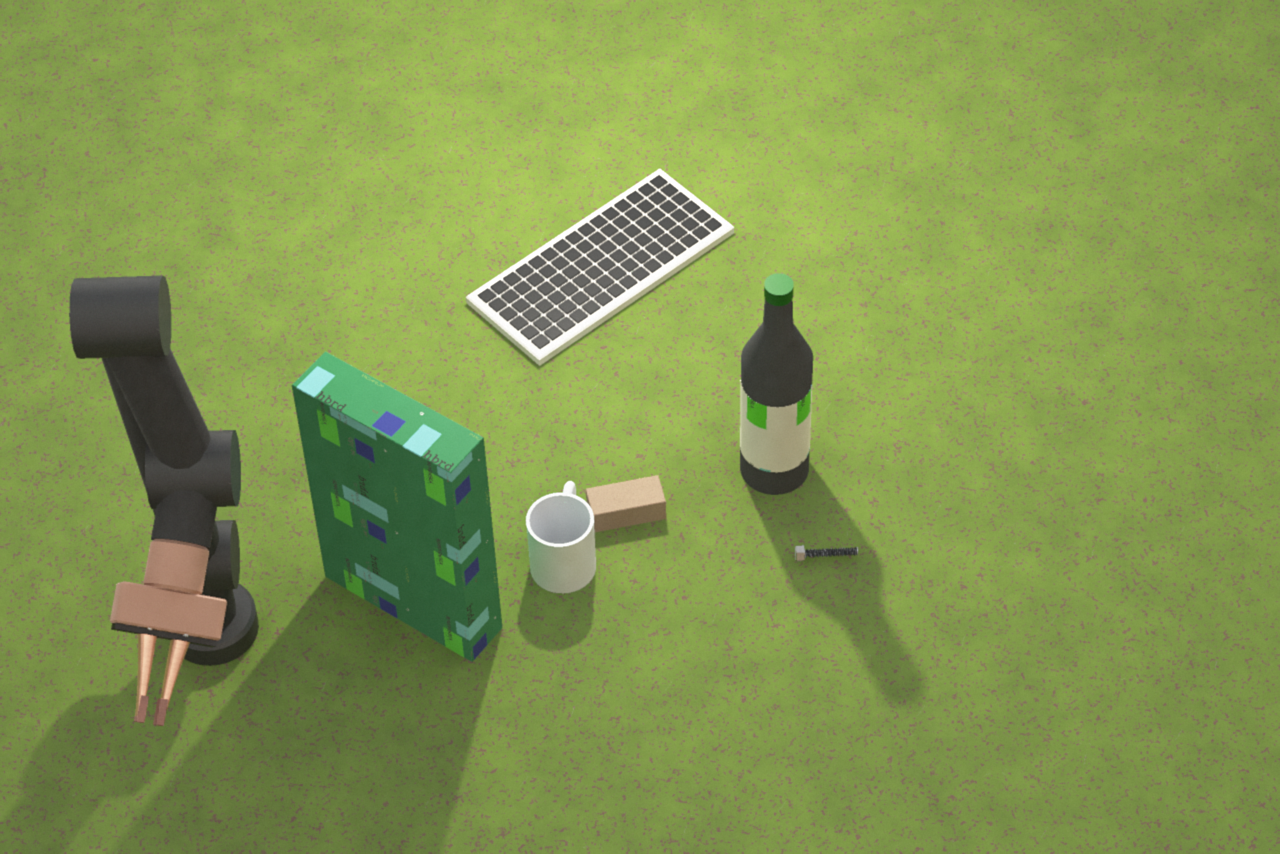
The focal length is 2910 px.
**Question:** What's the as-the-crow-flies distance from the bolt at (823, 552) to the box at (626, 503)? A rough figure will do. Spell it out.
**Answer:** Twenty-two centimetres

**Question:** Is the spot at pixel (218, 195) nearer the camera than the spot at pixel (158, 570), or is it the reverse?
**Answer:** The spot at pixel (158, 570)

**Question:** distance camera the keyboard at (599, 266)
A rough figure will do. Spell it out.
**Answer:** Three hundred thirty-eight centimetres

